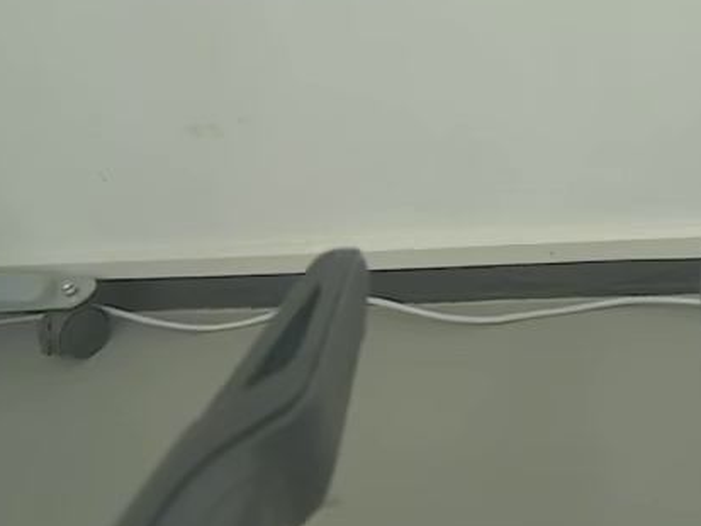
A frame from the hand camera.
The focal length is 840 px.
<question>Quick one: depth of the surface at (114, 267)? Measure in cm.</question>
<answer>94.5 cm</answer>
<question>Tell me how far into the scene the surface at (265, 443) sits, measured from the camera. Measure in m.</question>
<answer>0.086 m</answer>
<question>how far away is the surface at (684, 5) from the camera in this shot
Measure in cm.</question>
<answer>57.1 cm</answer>
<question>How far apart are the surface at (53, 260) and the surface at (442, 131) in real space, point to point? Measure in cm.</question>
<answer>48.6 cm</answer>
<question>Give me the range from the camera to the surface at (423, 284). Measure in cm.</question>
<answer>82.6 cm</answer>
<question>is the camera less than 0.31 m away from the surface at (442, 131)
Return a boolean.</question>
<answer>false</answer>
